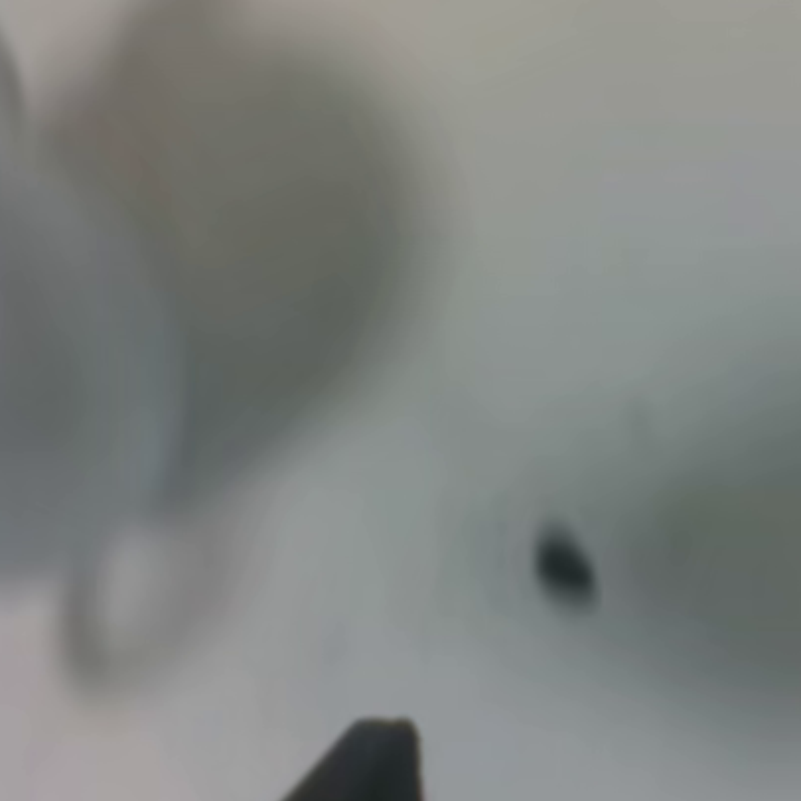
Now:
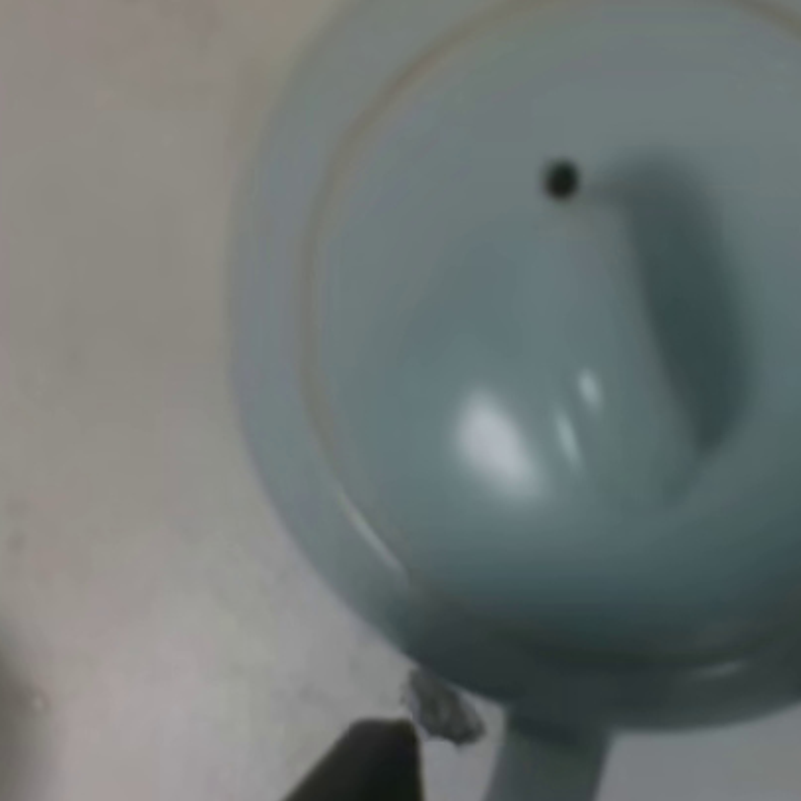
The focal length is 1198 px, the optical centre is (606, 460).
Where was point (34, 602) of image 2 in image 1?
out of view
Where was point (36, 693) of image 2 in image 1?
out of view
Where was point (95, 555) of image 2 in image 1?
out of view
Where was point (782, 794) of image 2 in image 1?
[216, 729]
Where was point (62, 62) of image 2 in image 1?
out of view
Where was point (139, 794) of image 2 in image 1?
out of view
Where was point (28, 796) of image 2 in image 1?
out of view
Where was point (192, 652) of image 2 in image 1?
out of view
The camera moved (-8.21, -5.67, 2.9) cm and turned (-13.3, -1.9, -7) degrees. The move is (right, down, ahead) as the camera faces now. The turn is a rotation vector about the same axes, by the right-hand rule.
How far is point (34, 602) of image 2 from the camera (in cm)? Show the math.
In image 1: out of view, so can't triangulate
Estimated depth ≈ 17.3 cm
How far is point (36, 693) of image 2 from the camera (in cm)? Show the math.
In image 1: out of view, so can't triangulate
Estimated depth ≈ 17.6 cm
